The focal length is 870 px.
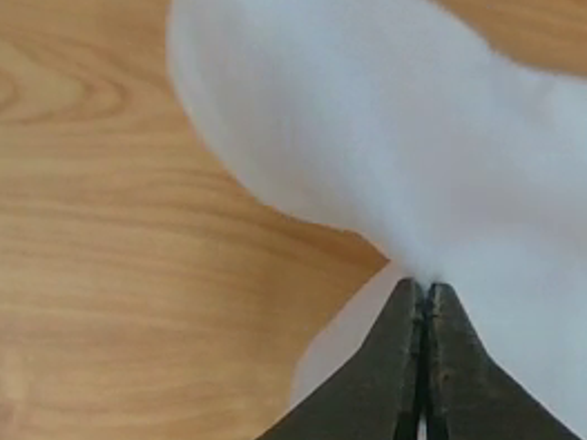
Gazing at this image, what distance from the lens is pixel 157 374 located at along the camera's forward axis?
0.265 metres

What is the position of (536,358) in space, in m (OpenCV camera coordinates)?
(0.076, 0.043, 0.265)

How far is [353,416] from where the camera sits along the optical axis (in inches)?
3.56

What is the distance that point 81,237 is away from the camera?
0.261 meters

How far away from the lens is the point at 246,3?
250mm

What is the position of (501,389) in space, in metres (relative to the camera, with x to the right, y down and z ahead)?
(0.023, 0.019, 0.096)

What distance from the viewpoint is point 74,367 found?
263mm

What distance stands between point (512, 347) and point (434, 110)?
3.03 inches

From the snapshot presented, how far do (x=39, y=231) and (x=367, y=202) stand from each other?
0.093m

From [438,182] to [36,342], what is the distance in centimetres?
12.5

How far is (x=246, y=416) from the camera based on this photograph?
269 mm

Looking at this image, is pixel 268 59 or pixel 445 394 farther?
pixel 268 59

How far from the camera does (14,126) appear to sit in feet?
0.845

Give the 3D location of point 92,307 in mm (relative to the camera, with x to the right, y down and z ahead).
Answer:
(-56, 25, 262)

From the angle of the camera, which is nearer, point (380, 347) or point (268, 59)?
point (380, 347)

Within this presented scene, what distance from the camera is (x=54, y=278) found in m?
0.261

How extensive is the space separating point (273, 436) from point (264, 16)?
182 millimetres

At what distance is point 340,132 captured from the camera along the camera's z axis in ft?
0.828

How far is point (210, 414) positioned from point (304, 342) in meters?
0.034

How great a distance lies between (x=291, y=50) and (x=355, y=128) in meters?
0.029

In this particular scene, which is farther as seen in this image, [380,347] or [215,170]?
[215,170]
